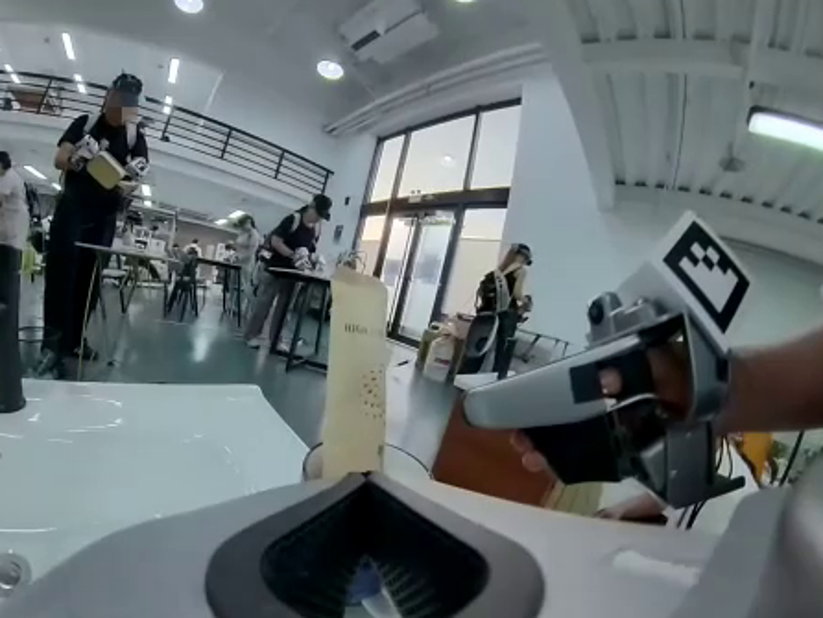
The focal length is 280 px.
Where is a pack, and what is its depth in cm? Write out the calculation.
Pixel: (357, 377)
Edge pixels: (328, 372), (387, 374)
Size in pixels = sqrt((387 - 328)**2 + (374 - 372)**2) = 59 px
Real size ~ 3.9 cm
Distance from the camera = focal length * real size / size in pixels = 280 * 3.9 / 59 = 18.5 cm
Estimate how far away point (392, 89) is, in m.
4.38
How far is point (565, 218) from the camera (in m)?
2.76
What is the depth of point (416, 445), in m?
1.45
